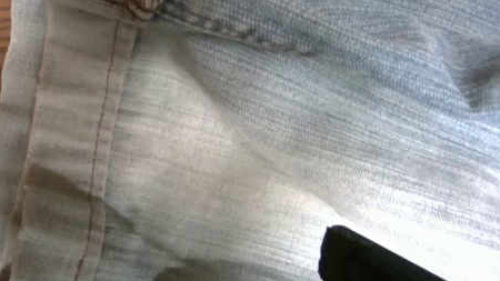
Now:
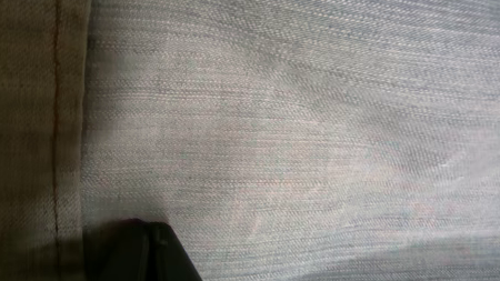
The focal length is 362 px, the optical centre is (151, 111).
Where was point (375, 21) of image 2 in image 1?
out of view
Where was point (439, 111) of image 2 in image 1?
out of view
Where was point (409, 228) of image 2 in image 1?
out of view
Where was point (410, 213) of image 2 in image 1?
out of view
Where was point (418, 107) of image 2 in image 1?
out of view
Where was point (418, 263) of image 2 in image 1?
out of view
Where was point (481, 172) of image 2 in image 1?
out of view
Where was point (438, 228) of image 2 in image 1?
out of view
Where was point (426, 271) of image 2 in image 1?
out of view
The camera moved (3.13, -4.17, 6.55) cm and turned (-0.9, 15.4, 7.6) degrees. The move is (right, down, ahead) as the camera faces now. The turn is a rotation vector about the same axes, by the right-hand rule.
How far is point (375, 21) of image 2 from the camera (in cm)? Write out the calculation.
Match in image 1: out of view, so can't triangulate
Depth by eye ≈ 10.2 cm
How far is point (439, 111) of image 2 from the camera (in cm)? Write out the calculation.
Match in image 1: out of view, so can't triangulate
Depth by eye ≈ 11.6 cm
